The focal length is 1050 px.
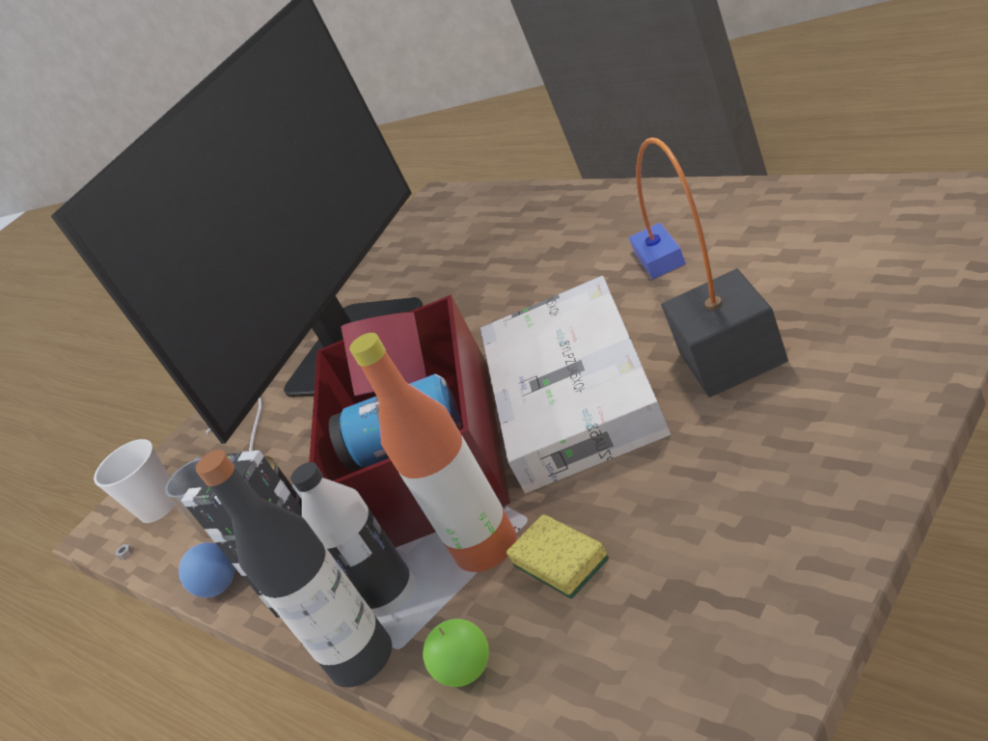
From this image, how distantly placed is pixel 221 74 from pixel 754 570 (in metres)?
0.95

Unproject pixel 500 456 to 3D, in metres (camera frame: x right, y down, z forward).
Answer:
(0.008, 0.105, 1.275)

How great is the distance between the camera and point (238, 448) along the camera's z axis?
5.090 feet

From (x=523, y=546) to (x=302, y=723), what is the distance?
1.04 m

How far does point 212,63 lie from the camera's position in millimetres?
4381

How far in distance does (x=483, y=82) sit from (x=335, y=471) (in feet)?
9.81

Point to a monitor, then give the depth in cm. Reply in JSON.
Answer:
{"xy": [245, 218], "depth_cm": 144.6}

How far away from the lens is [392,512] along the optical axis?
1.21 m

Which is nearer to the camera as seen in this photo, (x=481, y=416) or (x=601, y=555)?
(x=601, y=555)

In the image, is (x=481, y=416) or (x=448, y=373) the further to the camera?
(x=448, y=373)

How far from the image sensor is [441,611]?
112.9 cm

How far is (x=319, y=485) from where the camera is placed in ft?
3.54

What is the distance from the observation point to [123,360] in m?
3.54

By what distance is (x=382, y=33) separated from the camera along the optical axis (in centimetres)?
401.0

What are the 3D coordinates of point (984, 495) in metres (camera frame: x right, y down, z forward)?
(0.818, 0.208, 1.749)

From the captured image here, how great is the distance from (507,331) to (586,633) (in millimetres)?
491

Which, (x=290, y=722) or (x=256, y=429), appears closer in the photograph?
(x=256, y=429)

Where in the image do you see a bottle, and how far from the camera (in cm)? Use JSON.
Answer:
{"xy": [354, 540], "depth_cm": 109.6}

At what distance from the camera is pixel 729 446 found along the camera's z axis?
3.762ft
